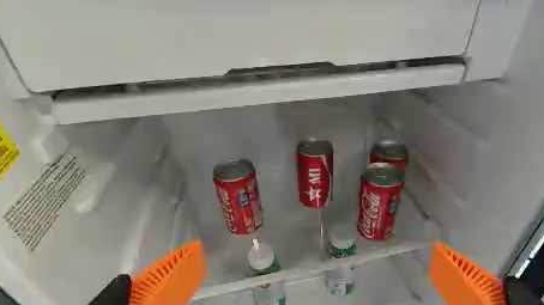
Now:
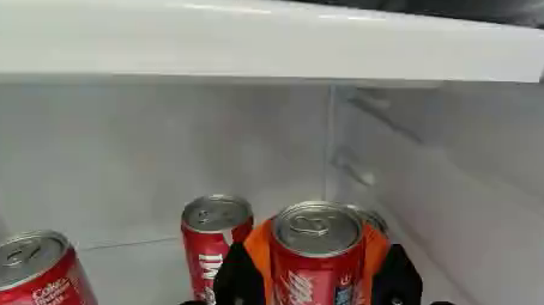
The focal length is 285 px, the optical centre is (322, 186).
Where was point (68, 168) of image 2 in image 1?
[213, 128]
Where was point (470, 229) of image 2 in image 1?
[450, 146]
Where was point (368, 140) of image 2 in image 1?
[396, 100]
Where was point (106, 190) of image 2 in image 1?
[233, 141]
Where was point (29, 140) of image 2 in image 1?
[193, 112]
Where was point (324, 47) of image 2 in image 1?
[386, 83]
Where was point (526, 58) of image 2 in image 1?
[452, 76]
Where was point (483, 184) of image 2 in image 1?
[455, 122]
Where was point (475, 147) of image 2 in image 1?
[452, 104]
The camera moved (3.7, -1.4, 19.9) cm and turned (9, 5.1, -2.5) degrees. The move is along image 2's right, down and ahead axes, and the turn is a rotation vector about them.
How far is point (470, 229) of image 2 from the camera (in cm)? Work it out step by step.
In image 1: (450, 146)
Lens distortion: small
Without the rotation = (450, 146) rotated by (-9, -5.1, 2.5) degrees = (420, 196)
Parallax in x = 420 - 470 = -50 px
Pixels from centre = 420 - 322 = 98 px
Depth = (focal length * move right - pixels from centre * move ahead) / parallax = (285 * 3.7 - 98 * 19.9) / (-50) = (1054.5 - 1950.2) / (-50) = -895.7 / (-50) = 17.9 cm
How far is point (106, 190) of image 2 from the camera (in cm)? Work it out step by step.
In image 1: (233, 141)
Lens distortion: small
Without the rotation = (233, 141) rotated by (-9, -5.1, 2.5) degrees = (207, 181)
Parallax in x = 207 - 106 = 101 px
Pixels from centre = 207 - 322 = -115 px
Depth = (focal length * move right - pixels from centre * move ahead) / parallax = (285 * 3.7 - (-115) * 19.9) / 101 = (1054.5 - (-2288.5)) / 101 = 3343 / 101 = 33.1 cm
